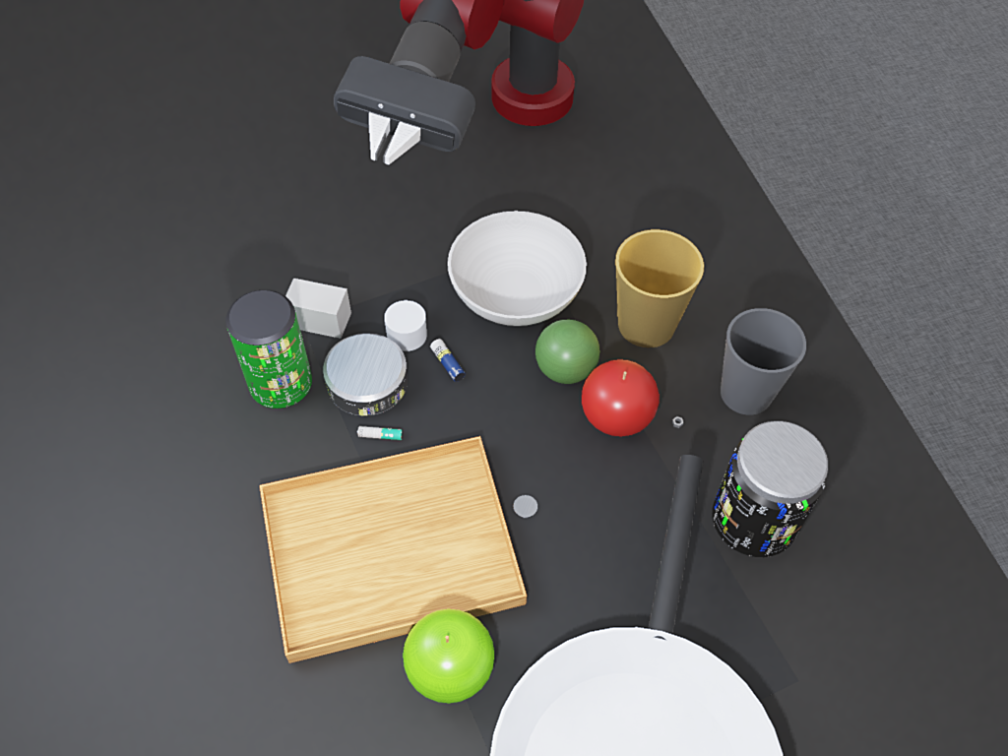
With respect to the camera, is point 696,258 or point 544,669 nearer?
point 544,669

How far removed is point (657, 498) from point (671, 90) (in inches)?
23.48

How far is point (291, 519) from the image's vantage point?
3.307ft

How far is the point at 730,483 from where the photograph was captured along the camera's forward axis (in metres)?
0.94

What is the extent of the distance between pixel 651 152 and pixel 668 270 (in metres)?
0.24

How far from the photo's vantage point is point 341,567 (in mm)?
981

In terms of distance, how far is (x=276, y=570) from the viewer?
0.97 m

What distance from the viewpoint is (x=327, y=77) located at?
53.60 inches

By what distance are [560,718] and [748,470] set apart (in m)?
0.27

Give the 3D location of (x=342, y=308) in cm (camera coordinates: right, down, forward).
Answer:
(-17.3, -7.4, 111.1)

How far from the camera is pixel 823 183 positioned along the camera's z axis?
95.20 inches

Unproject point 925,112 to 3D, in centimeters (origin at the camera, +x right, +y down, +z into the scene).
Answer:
(103.4, -65.0, 255.4)

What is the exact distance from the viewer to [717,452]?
105.9 cm

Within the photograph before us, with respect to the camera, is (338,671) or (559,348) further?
(559,348)

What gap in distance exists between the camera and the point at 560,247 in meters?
1.17

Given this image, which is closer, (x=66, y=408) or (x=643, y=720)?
(x=643, y=720)

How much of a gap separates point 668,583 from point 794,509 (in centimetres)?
12.8
